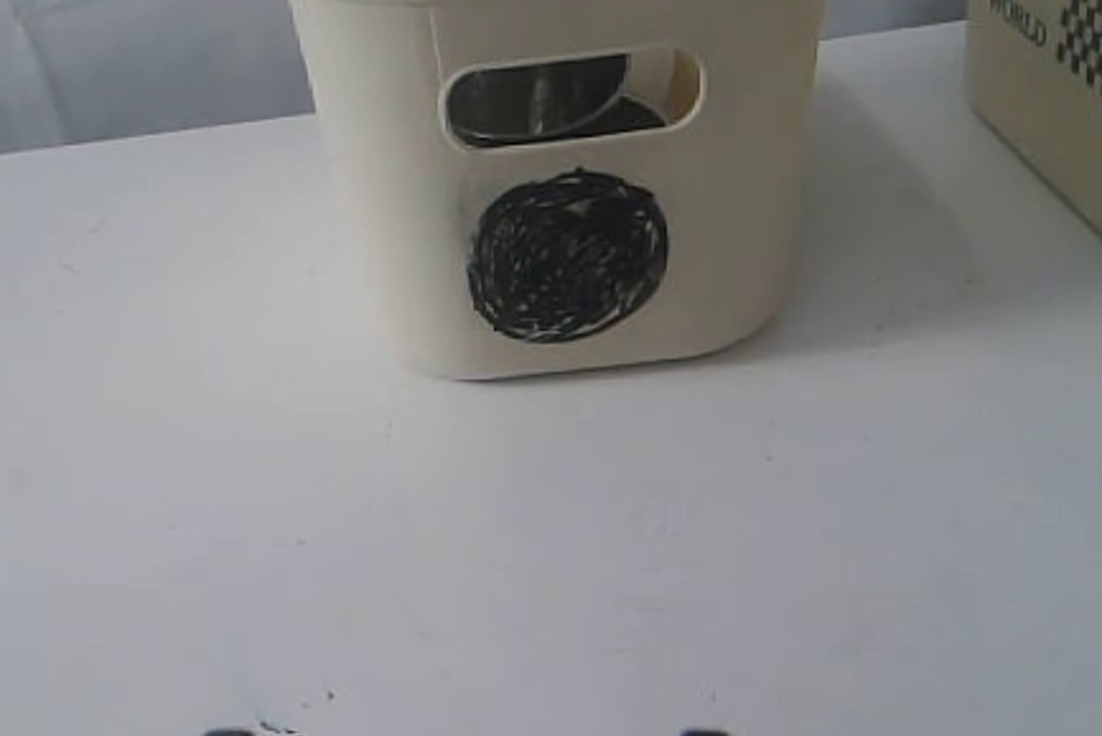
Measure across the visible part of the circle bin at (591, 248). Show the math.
Actual size ≈ 15.3 cm
Opposite edges: (329, 155), (800, 155)
Size in pixels = 800 − 329 = 471 px
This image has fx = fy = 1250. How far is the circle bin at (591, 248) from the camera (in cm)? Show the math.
Distance from the camera = focal length × actual size ÷ size in pixels = 1250 × 15.3 ÷ 471 = 40.6 cm
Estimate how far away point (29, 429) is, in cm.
46.4
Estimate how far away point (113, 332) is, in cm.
51.9
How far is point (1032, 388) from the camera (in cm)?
41.7
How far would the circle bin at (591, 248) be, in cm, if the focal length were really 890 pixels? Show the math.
Distance from the camera = focal length × actual size ÷ size in pixels = 890 × 15.3 ÷ 471 = 28.9 cm
